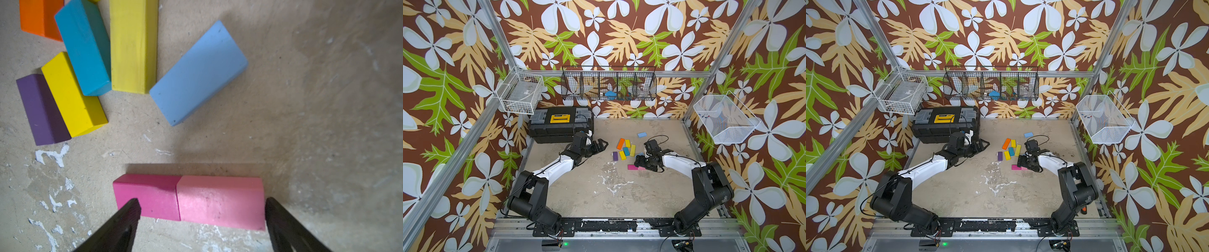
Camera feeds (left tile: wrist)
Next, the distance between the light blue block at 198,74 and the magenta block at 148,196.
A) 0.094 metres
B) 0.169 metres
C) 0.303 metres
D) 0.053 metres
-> A
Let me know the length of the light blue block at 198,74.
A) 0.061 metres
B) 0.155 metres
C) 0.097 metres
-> A
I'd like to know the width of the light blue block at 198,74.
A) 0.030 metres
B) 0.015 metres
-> A
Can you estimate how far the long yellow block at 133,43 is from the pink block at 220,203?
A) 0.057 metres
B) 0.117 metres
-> B
